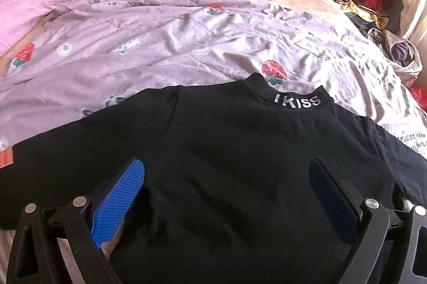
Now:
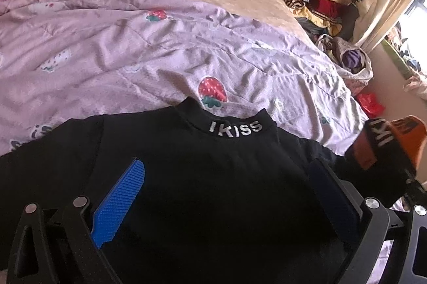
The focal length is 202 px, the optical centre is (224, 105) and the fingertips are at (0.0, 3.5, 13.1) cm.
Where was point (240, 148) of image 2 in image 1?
[302, 118]
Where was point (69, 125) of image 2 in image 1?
[145, 93]
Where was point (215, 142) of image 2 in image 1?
[280, 111]
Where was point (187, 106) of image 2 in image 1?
[254, 79]
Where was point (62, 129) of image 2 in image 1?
[138, 97]
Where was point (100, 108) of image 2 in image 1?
[173, 82]
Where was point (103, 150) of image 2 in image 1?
[179, 114]
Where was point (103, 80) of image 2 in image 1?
[174, 61]
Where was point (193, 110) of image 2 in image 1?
[259, 83]
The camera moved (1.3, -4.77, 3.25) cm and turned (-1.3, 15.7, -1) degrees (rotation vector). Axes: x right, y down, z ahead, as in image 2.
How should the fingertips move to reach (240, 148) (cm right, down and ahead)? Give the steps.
Match in image 1: (302, 118)
Lens distortion: small
Corrected for the turn = (302, 118) rotated by (1.3, -15.7, 1) degrees = (243, 114)
Shift in y = 114 - 148 = -34 px
Pixels from centre = 114 - 105 = 9 px
Depth = (focal length * move down - pixels from centre * move ahead) / shift = (202 * (-4.77) - 9 * 3.25) / (-34) = (-963.54 - 29.25) / (-34) = -992.79 / (-34) = 29.2 cm
Right of the camera ~ 2.4 cm
Down from the camera ~ 6.4 cm
Offset = (right, down, depth) - fingertips = (2.4, 6.4, 29.2) - (0.0, 3.5, 13.1) = (2.4, 2.9, 16.1) cm
Is that point where the fingertips would close? no
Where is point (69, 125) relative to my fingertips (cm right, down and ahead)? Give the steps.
Match in image 1: (145, 93)
Lens distortion: too large to triangulate
Depth ~ 18.8 cm
Right of the camera ~ -18.6 cm
Down from the camera ~ 2.5 cm
Offset = (right, down, depth) - fingertips = (-18.6, 2.5, 18.8) - (0.0, 3.5, 13.1) = (-18.6, -1.0, 5.7) cm
Is that point where the fingertips would close? no
